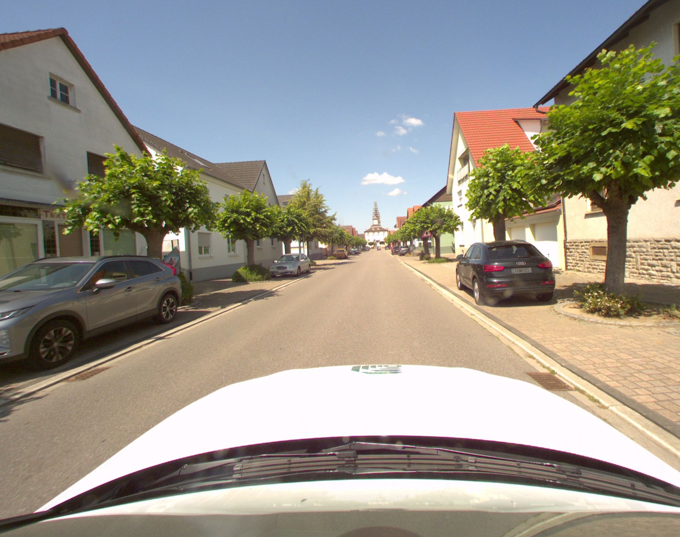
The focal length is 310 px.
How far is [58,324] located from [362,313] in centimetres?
520

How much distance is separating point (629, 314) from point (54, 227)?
15.7 metres

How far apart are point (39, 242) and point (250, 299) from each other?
247 inches

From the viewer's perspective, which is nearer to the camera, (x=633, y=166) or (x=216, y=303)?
(x=633, y=166)

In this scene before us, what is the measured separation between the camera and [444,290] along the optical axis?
10.4 m

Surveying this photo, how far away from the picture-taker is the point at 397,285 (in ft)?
40.4

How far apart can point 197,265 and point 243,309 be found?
34.4 ft

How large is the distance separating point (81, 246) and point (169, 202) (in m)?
5.44

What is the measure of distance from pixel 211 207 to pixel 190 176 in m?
1.05

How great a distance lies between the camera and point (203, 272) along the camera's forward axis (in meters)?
19.0

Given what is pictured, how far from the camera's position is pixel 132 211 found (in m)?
8.56

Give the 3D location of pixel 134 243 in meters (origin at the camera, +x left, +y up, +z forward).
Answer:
(8.50, 1.08, 13.89)

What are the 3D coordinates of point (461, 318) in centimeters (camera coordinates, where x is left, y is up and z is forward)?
(-261, -106, 643)

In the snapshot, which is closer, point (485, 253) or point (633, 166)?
point (633, 166)

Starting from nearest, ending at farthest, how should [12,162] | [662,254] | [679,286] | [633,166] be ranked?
[633,166] < [679,286] < [662,254] < [12,162]

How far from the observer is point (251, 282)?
16545 millimetres

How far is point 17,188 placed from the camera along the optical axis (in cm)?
974

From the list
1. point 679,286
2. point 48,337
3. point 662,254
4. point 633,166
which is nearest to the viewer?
point 633,166

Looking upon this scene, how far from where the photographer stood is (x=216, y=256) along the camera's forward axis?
2043 centimetres

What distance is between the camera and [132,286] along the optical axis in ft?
22.3

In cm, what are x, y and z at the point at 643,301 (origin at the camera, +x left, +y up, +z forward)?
(-650, -72, 601)

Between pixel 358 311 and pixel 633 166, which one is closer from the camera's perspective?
pixel 633 166

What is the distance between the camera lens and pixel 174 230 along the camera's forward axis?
973 cm
